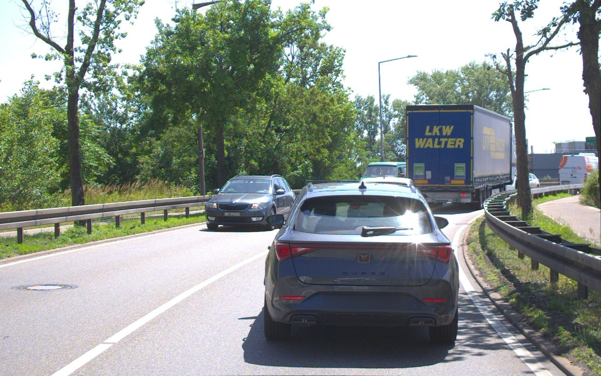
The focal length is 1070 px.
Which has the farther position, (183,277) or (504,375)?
(183,277)

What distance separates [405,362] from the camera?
349 inches

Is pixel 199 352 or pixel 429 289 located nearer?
pixel 429 289

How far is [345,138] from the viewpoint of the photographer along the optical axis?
58.8 meters

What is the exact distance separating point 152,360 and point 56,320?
2.60 meters

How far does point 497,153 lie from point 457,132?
452cm

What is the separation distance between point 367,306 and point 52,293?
19.3ft

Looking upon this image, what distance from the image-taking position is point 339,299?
860 centimetres

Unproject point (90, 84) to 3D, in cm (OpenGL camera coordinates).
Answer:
(-496, 237, -2561)

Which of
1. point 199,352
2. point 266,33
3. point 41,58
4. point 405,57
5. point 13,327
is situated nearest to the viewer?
point 199,352

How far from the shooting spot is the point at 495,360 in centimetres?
894

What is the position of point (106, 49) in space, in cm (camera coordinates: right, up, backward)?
(-471, 328, -2637)

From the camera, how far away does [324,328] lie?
860 centimetres

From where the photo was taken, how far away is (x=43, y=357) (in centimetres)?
889

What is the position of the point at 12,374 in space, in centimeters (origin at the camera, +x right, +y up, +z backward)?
(-217, -143, -813)

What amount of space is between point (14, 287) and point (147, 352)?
17.6 ft

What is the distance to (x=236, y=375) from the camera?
8.08m

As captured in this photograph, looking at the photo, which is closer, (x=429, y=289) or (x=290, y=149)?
(x=429, y=289)

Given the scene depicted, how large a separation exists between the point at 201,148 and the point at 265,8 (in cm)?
1447

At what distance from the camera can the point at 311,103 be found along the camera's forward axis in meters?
55.3

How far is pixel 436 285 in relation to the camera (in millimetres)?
8501

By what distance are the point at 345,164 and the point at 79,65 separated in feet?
114

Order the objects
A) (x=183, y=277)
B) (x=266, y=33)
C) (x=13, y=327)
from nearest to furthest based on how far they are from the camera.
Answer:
(x=13, y=327) < (x=183, y=277) < (x=266, y=33)
